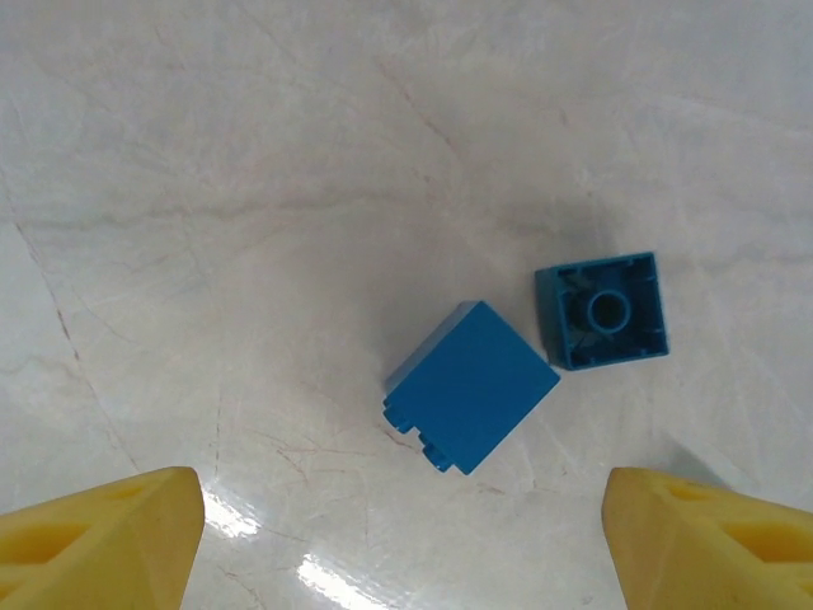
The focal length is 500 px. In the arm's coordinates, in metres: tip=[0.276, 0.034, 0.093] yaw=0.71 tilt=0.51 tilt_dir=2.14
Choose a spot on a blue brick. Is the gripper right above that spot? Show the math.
Blue brick: at (473, 380)
Going straight down, the gripper lands at: (385, 421)
Offset right in the image: about 0.023 m
Offset up in the image: about 0.016 m
Image right, in the arm's axes = (cos(yaw), sin(yaw)) = (cos(0.71), sin(0.71)) = (0.758, 0.652)
Image up, in the arm's axes = (-sin(yaw), cos(yaw)) = (-0.652, 0.758)
Move = offset right * image right + offset up * image up = 0.023 * (0.758, 0.652) + 0.016 * (-0.652, 0.758) = (0.007, 0.027) m
New position = tip + move = (0.276, 0.034) + (0.007, 0.027) = (0.283, 0.061) m
Distance to move = sqrt(0.007^2 + 0.027^2) = 0.028 m
Lined up (within 0.02 m)? 0.028 >= 0.02, so no
